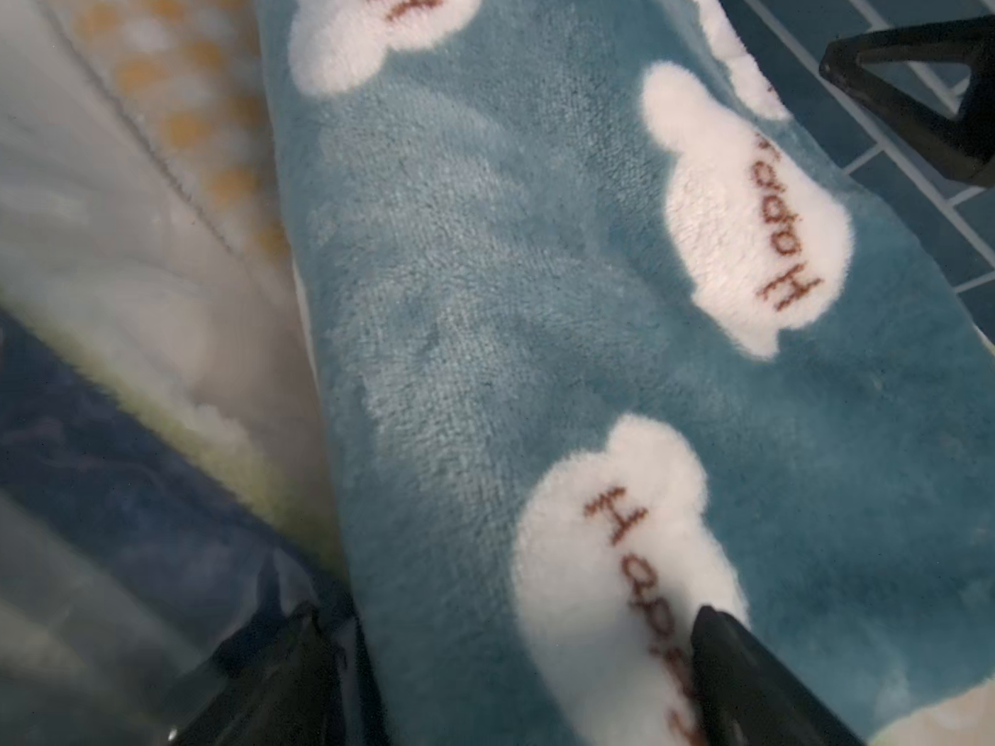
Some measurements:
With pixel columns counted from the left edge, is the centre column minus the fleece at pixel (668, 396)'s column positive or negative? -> negative
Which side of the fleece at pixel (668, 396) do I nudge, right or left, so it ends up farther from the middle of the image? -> left
